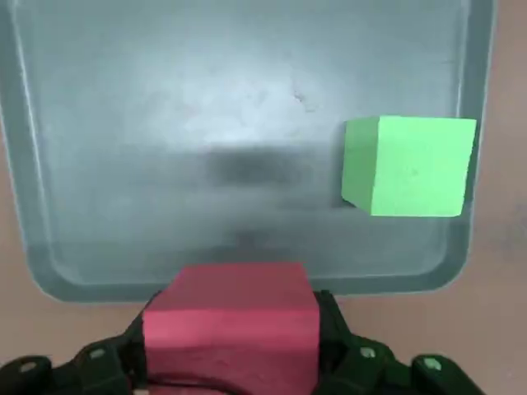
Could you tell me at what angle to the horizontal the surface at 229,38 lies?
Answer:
0 deg
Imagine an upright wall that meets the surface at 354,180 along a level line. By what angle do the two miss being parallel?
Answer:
1 deg
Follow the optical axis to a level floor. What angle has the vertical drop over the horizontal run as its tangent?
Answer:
79 deg
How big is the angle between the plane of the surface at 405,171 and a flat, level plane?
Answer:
1 deg
